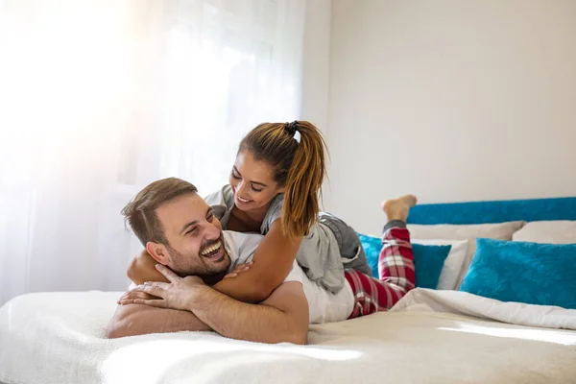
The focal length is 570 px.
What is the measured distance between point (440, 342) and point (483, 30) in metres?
2.59

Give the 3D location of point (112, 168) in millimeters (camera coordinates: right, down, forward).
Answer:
(-906, -122, 2924)

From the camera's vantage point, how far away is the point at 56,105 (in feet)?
8.88

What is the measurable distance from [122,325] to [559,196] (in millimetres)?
2514

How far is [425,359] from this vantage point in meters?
1.13

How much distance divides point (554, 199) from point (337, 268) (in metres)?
1.66

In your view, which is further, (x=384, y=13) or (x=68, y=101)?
(x=384, y=13)

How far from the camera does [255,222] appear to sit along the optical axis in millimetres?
1936

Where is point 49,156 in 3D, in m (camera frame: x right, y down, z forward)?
(-1.14, -0.17, 2.69)

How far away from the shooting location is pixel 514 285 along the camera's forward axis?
2.32m

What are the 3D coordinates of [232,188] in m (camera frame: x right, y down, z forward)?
(-0.18, -0.01, 1.89)

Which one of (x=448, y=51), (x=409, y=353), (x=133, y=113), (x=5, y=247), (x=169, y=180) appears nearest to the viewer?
(x=409, y=353)

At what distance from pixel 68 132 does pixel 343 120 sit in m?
2.01

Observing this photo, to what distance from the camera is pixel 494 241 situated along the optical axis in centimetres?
253

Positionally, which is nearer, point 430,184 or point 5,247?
point 5,247

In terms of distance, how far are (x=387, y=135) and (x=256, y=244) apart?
234cm

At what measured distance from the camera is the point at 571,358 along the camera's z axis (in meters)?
1.26

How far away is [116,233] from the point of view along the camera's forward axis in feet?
9.62

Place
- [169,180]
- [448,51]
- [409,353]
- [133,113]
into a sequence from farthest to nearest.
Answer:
[448,51], [133,113], [169,180], [409,353]

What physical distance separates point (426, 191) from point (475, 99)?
2.08 ft

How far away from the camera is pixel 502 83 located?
10.9 ft

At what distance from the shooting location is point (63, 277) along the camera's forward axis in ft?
9.00

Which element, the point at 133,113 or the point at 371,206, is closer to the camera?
the point at 133,113
